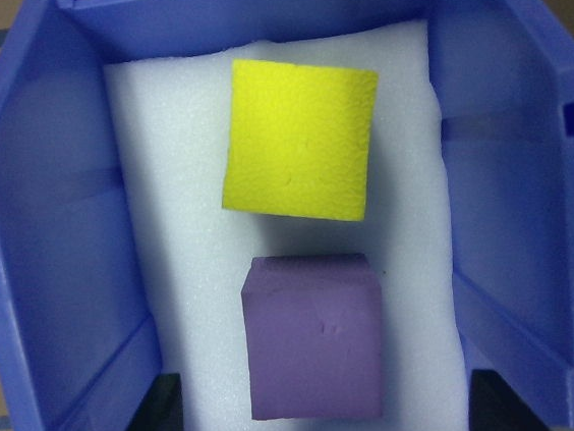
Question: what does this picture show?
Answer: A wrist or gripper camera view looking down into a bin with foam lining and two blocks on it.

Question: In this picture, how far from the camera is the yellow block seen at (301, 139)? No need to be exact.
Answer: Somewhere near 189 millimeters.

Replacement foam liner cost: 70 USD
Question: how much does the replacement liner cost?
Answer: The replacement foam liner costs 70 USD.

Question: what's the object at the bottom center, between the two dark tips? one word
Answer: Block

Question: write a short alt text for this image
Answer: Two foam-like blocks sit on a padded liner inside a plastic bin.

